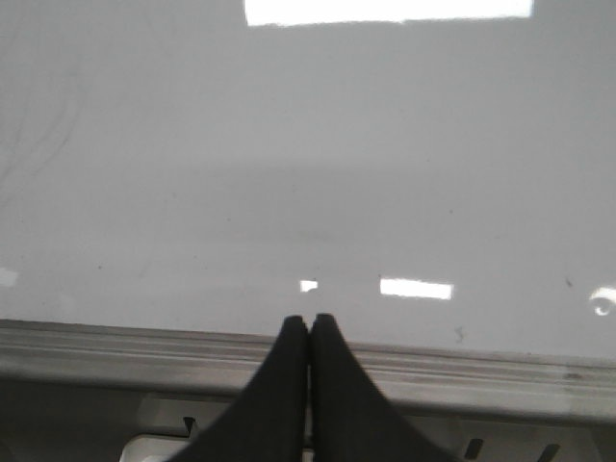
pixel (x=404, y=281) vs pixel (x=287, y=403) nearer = pixel (x=287, y=403)
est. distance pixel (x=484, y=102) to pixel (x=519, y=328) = 7.7 centimeters
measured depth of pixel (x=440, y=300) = 16.1 centimeters
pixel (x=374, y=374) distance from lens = 15.8 centimeters
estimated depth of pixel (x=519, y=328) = 15.8 centimeters
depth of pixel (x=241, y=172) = 16.8 centimeters
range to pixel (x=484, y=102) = 16.2 centimeters
